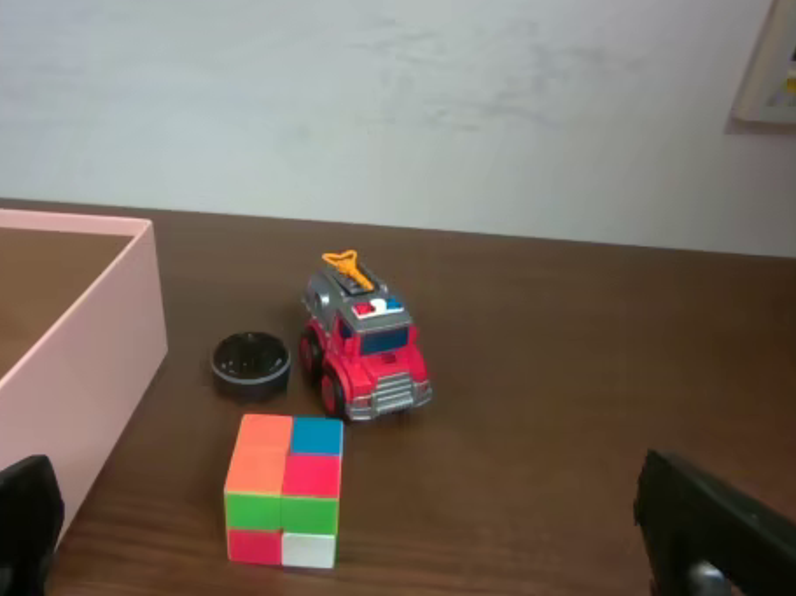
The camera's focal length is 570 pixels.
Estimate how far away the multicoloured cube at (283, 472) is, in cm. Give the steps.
Physical size: about 6.7 cm
Edges: (277, 563), (287, 416)
Size in pixels = sqrt((287 - 277)^2 + (563 - 416)^2) = 147 px
Distance from the camera = focal length * physical size / size in pixels = 570 * 6.7 / 147 = 26.0 cm
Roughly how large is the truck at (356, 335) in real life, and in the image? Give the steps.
Physical size: about 11.3 cm
Edges: (335, 253), (377, 416)
Size in pixels = sqrt((377 - 335)^2 + (416 - 253)^2) = 168 px
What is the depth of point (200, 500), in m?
0.298
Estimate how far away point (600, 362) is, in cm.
42.2
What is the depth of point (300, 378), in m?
0.392
